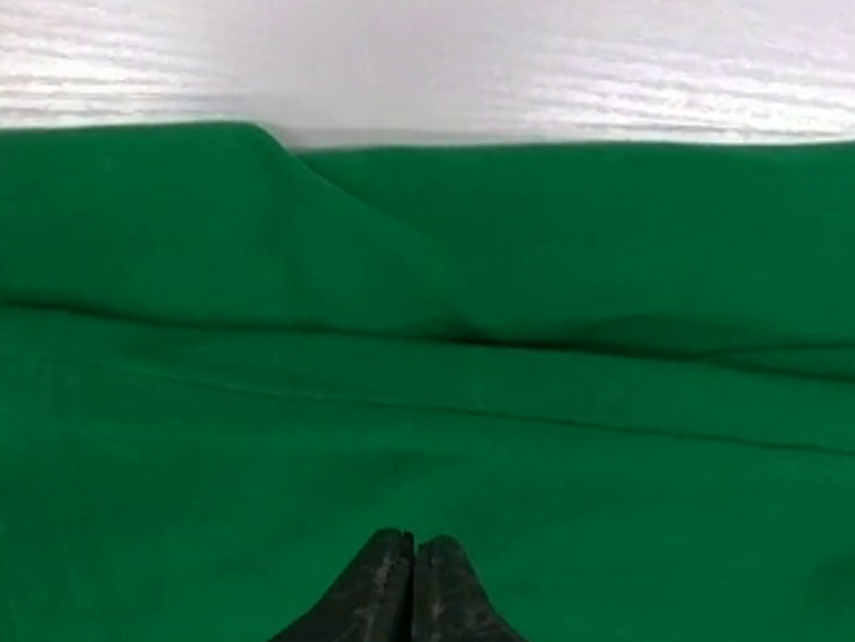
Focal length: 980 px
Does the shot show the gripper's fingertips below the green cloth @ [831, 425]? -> yes
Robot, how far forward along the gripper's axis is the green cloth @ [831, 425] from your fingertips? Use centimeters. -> 7.7
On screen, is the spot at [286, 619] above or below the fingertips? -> below
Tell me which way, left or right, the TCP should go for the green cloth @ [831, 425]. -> right
